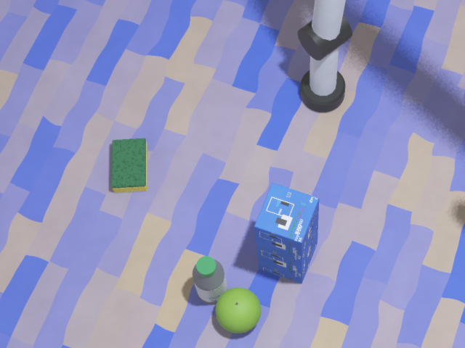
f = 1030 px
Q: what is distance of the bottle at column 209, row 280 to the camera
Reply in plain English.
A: 158 cm.
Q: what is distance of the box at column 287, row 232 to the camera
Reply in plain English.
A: 151 cm.
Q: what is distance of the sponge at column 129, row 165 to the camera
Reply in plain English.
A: 175 cm.
